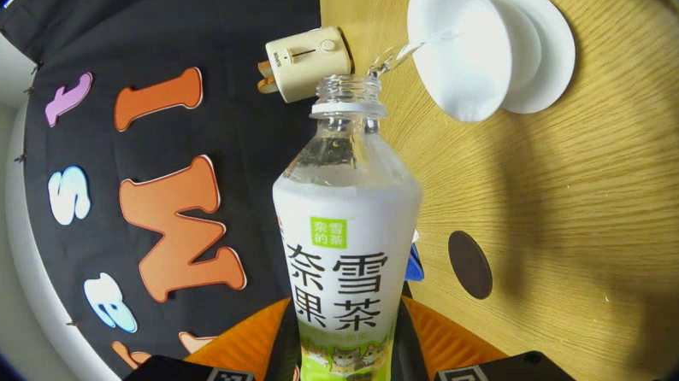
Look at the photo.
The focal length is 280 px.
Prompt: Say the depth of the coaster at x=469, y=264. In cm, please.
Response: roughly 26.7 cm

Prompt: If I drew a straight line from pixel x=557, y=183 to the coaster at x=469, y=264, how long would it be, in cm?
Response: roughly 17.0 cm

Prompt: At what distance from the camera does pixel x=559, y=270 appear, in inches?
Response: roughly 5.3 in

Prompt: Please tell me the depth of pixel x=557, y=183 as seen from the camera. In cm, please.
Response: roughly 12.8 cm

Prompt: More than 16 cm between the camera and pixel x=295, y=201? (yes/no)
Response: no

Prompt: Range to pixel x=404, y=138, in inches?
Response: roughly 13.7 in

